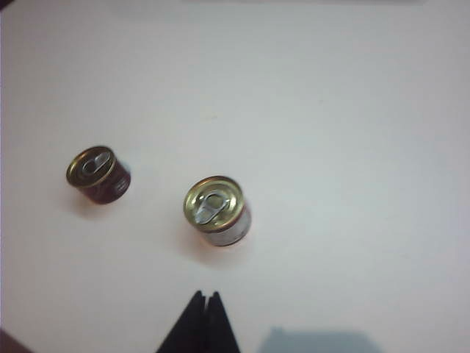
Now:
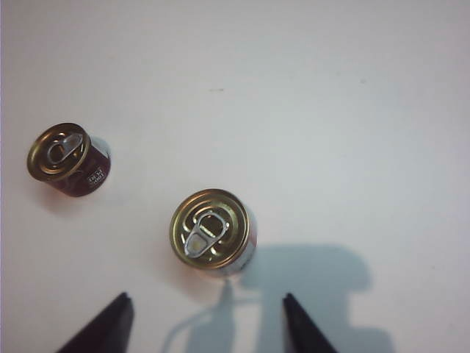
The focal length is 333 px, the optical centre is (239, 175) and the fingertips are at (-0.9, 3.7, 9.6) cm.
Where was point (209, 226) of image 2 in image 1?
[213, 201]
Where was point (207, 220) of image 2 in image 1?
[212, 197]
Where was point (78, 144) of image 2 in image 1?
[107, 159]
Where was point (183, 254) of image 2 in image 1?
[194, 222]
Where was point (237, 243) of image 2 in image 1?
[235, 210]
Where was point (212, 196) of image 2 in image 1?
[215, 181]
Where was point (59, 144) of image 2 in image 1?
[91, 161]
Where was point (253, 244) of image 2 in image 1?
[249, 216]
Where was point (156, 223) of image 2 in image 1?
[171, 214]
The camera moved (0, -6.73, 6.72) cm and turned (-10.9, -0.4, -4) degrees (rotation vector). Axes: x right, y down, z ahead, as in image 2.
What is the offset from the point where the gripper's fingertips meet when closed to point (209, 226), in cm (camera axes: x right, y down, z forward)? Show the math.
Match in image 1: (213, 201)
Lens distortion: small
Without the rotation = (213, 201) rotated by (10.9, 0.4, 4) degrees = (216, 136)
Disparity in y = 136 − 226 = -90 px
Pixels from centre = 136 − 175 = -39 px
Depth = (focal length × move down − pixels from centre × move ahead) / disparity = (333 × (-6.73) − (-39) × 6.72) / (-90) = (-2241.09 − (-262.08)) / (-90) = -1979.01 / (-90) = 22.0 cm
Right of the camera = (x − centre x) × depth / focal length = (209 − 239) × 22.0 / 333 = -2.0 cm
Down from the camera = (y − centre y) × depth / focal length = (226 − 175) × 22.0 / 333 = 3.4 cm
Offset = (right, down, depth) − fingertips = (-2.0, 3.4, 22.0) − (-0.9, 3.7, 9.6) = (-1.1, -0.3, 12.4) cm
Is that point where the fingertips would close? no
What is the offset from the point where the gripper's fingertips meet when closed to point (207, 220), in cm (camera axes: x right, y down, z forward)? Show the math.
Match in image 1: (212, 197)
Lens distortion: small
Without the rotation = (212, 197) rotated by (10.9, 0.4, 4) degrees = (215, 132)
Disparity in y = 132 − 220 = -88 px
Pixels from centre = 132 − 175 = -43 px
Depth = (focal length × move down − pixels from centre × move ahead) / disparity = (333 × (-6.73) − (-43) × 6.72) / (-88) = (-2241.09 − (-288.96)) / (-88) = -1952.13 / (-88) = 22.2 cm
Right of the camera = (x − centre x) × depth / focal length = (207 − 239) × 22.2 / 333 = -2.1 cm
Down from the camera = (y − centre y) × depth / focal length = (220 − 175) × 22.2 / 333 = 3.0 cm
Offset = (right, down, depth) − fingertips = (-2.1, 3.0, 22.2) − (-0.9, 3.7, 9.6) = (-1.2, -0.7, 12.6) cm
Is that point where the fingertips would close? no
